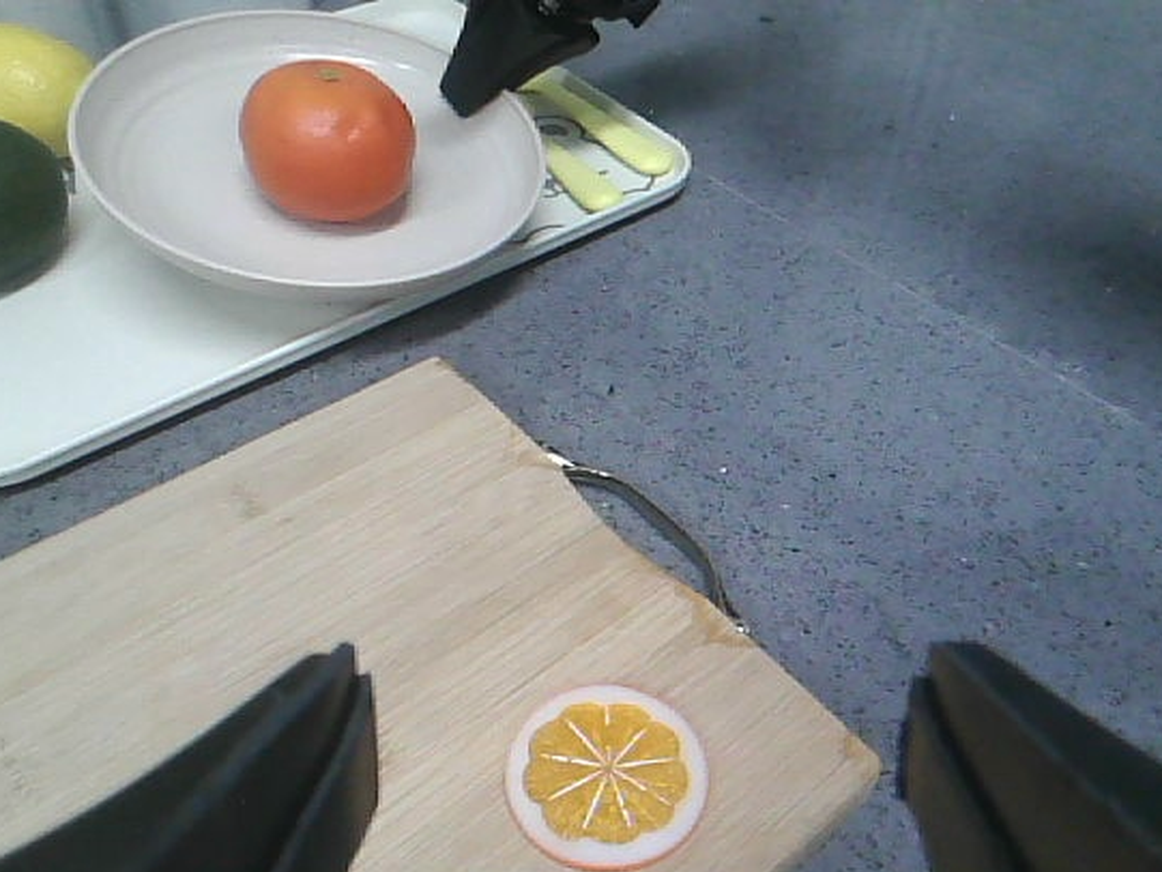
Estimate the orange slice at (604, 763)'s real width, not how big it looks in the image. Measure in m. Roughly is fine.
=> Around 0.06 m.
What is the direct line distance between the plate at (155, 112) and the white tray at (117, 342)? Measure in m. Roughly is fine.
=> Around 0.13 m.
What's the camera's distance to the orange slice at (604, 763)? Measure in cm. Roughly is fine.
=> Around 31 cm.
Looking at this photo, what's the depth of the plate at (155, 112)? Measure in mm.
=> Around 506 mm.
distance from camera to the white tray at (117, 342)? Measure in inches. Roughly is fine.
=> Around 18 in.
